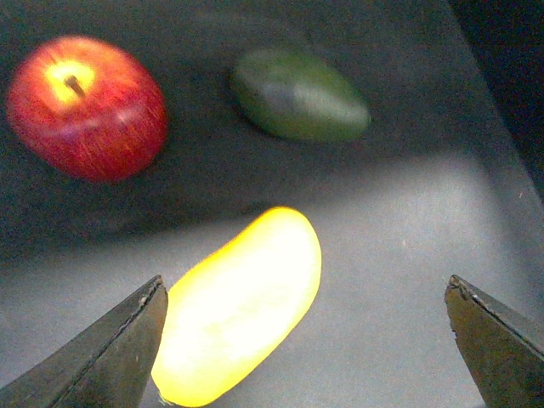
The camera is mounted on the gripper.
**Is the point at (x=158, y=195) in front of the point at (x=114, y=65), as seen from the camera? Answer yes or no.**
no

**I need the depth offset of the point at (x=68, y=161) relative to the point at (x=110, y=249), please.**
About -2.6 cm.

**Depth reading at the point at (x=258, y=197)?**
Looks like 22.0 cm.

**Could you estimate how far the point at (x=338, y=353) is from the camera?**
The point at (x=338, y=353) sits about 20.5 cm away.

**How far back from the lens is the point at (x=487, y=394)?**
I'd say 8.2 cm.

